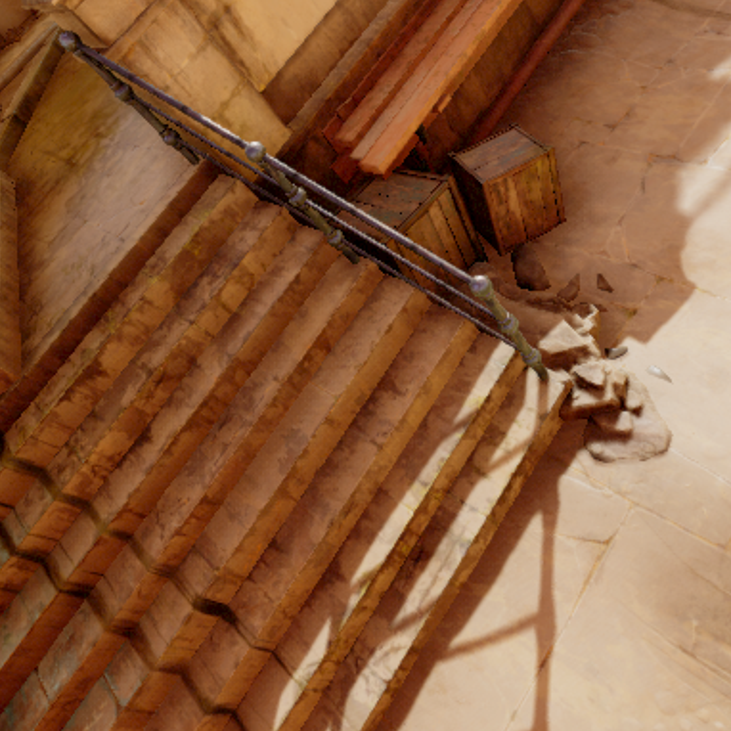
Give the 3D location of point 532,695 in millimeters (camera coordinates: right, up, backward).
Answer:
(817, -1575, -2993)

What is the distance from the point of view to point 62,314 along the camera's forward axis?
13.1 ft

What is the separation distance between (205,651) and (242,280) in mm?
2106

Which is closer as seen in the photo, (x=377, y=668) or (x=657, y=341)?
(x=377, y=668)

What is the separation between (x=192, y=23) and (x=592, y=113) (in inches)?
129

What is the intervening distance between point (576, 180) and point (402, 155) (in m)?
1.43

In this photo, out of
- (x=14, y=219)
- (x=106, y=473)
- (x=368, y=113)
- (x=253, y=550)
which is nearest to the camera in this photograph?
(x=253, y=550)

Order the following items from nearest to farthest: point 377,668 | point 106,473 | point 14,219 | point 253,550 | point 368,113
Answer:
1. point 377,668
2. point 253,550
3. point 106,473
4. point 368,113
5. point 14,219

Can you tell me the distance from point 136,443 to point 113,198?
1.85 meters

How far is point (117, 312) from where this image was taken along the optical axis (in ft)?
12.9

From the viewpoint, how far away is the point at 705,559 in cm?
291

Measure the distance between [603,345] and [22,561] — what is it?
360cm

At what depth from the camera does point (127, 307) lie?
12.8 feet

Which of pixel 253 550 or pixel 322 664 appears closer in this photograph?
pixel 322 664

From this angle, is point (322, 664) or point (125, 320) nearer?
point (322, 664)

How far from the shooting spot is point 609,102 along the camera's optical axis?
4959mm

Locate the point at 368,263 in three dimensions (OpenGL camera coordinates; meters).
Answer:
(0.03, 0.64, -3.76)

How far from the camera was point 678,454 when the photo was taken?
320 centimetres

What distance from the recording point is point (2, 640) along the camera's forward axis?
3.62 m

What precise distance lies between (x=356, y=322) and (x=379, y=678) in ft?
6.37

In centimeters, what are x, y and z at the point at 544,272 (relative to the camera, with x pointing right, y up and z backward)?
(129, 67, -424)

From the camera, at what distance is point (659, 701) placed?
108 inches

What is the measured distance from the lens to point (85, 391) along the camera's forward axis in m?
3.86
